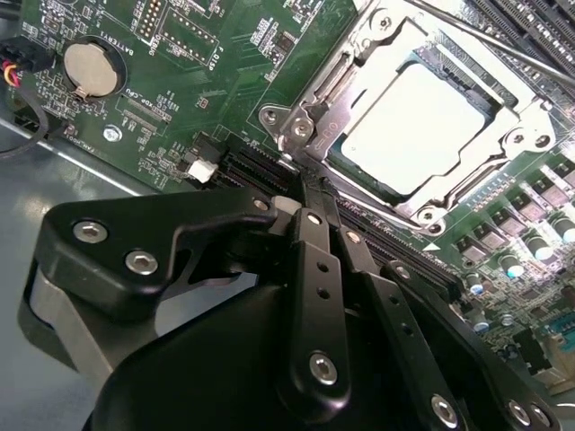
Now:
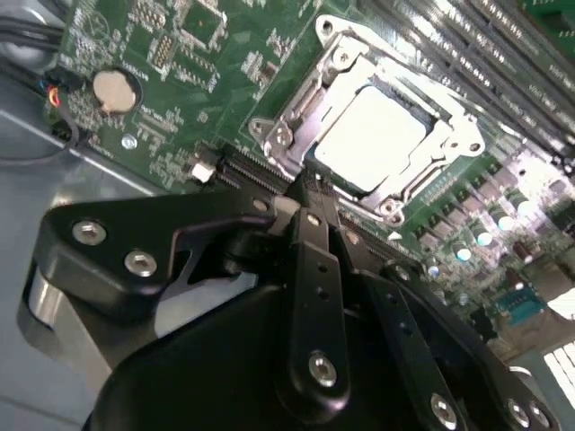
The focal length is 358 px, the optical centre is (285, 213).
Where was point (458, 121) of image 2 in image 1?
[525, 109]
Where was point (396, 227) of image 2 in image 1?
[435, 237]
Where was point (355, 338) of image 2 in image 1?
on the gripper
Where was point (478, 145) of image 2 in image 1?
[547, 138]
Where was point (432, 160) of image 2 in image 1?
[488, 157]
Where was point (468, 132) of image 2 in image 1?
[537, 122]
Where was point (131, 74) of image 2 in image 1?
[112, 47]
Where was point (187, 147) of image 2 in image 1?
[183, 140]
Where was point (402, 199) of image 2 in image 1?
[445, 205]
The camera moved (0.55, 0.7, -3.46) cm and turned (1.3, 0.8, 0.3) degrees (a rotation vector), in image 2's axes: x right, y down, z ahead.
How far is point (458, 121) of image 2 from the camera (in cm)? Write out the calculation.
Same point in image 1: (525, 109)
Lens distortion: small
With the camera's turn undone = (525, 109) rotated by (-1.3, -0.8, -0.3) degrees = (516, 117)
Disparity in x = 516 - 458 = 58 px
Pixels from centre = 516 - 285 = 231 px
Depth = (focal length × move right - pixels from centre × move ahead) / disparity = (358 × 0.55 - 231 × (-3.46)) / 58 = (196.9 - (-799.26)) / 58 = 996.16 / 58 = 17.2 cm
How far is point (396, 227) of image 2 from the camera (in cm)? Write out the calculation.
Same point in image 1: (435, 237)
Lens distortion: small
With the camera's turn undone = (435, 237) rotated by (-1.3, -0.8, -0.3) degrees = (430, 244)
Disparity in x = 430 - 396 = 34 px
Pixels from centre = 430 - 285 = 145 px
Depth = (focal length × move right - pixels from centre × move ahead) / disparity = (358 × 0.55 - 145 × (-3.46)) / 34 = (196.9 - (-501.7)) / 34 = 698.6 / 34 = 20.5 cm
